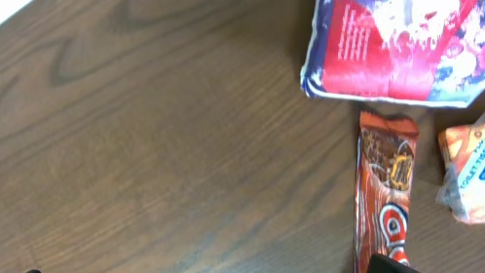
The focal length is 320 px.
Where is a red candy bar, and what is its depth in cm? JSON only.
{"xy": [385, 214], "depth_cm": 26.0}
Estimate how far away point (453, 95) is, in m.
0.225
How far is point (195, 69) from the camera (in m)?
0.311
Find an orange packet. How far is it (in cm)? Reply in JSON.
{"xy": [477, 175], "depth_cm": 23.3}
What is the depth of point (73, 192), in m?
0.338
